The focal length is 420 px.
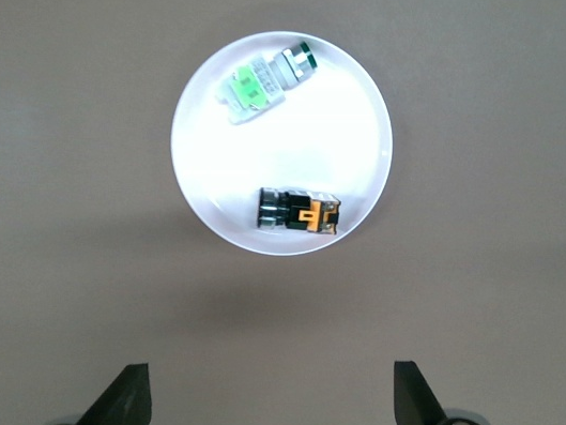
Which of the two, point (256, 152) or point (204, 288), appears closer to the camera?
point (256, 152)

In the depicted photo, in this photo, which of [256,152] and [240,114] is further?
[256,152]

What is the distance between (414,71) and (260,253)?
0.684 ft

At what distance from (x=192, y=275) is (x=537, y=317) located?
32.9 centimetres

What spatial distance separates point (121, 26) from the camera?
1.159 ft

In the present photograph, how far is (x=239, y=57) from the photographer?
1.127 feet

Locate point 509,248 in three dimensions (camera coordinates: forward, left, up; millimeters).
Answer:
(369, -208, -33)

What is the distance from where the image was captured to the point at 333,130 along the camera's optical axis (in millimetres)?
360

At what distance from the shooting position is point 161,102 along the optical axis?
0.36 meters

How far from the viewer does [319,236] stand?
1.195 feet

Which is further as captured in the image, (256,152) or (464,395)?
(464,395)

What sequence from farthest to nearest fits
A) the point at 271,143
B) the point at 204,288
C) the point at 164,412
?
the point at 164,412 → the point at 204,288 → the point at 271,143

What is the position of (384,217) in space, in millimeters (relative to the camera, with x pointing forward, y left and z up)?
(371, -92, -5)

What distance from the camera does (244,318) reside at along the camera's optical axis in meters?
0.40

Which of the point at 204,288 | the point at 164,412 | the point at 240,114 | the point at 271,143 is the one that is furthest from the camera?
the point at 164,412

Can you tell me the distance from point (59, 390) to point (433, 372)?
14.70 inches

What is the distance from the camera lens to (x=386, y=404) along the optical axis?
1.322 ft

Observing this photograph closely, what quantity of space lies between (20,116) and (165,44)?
14.4 centimetres

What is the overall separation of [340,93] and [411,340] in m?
0.24

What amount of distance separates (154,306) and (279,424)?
0.17 metres

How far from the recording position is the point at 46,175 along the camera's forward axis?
38.0 centimetres

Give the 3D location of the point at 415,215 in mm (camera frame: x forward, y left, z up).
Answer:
(369, -120, -3)

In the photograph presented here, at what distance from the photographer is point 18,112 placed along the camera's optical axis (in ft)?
1.22
